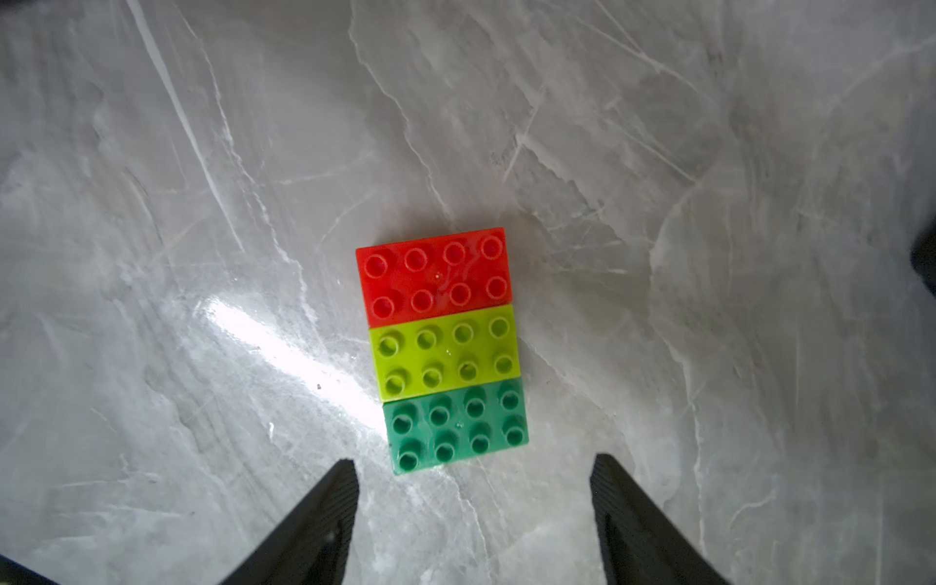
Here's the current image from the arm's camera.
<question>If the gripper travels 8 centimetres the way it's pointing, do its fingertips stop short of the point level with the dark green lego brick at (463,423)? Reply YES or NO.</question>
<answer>NO</answer>
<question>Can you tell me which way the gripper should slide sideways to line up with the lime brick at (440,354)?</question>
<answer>left</answer>
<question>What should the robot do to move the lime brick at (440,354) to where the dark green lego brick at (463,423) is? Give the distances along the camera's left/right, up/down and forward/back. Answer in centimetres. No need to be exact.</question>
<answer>right by 1 centimetre, down by 3 centimetres, forward by 1 centimetre</answer>
